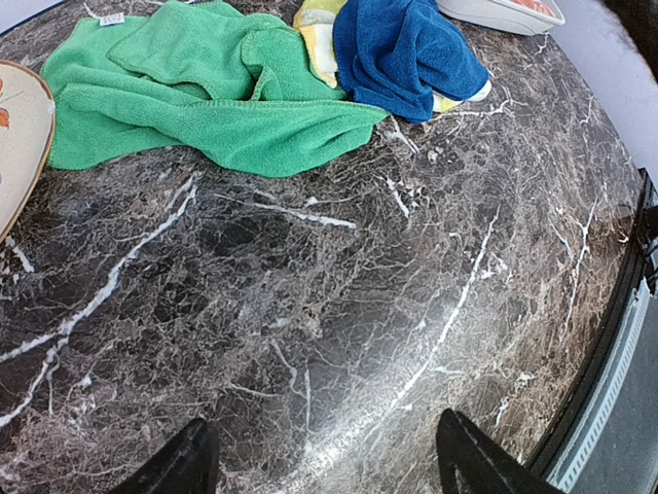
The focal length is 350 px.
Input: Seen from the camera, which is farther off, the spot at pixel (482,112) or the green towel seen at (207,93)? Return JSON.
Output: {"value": "spot at pixel (482,112)"}
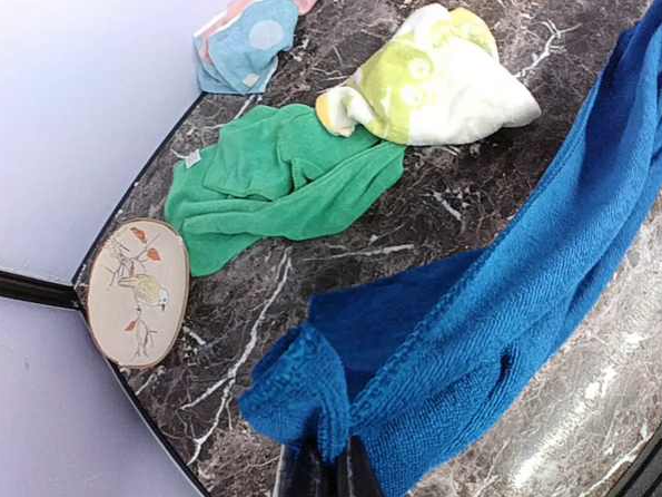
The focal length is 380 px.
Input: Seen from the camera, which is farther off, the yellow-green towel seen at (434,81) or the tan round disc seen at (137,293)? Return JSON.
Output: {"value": "tan round disc"}
